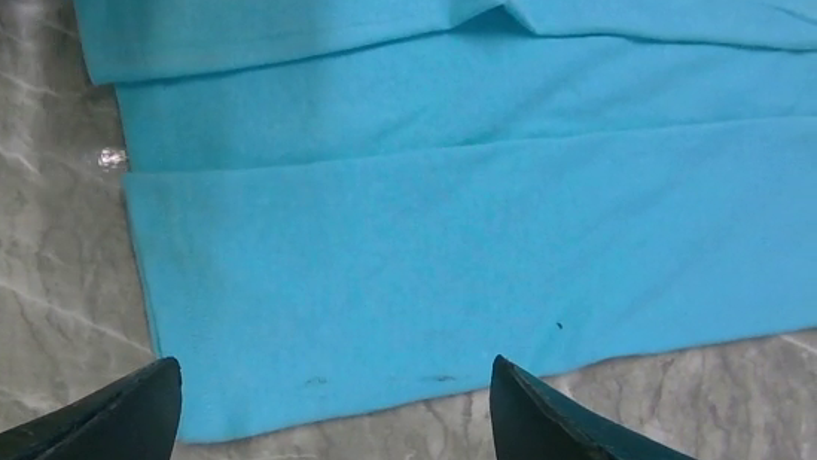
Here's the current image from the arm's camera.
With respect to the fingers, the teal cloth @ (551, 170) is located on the right.
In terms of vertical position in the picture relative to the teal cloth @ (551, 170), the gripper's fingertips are further down.
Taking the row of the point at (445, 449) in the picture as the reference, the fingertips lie above it.
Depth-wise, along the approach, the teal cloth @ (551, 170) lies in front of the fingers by 12 centimeters.
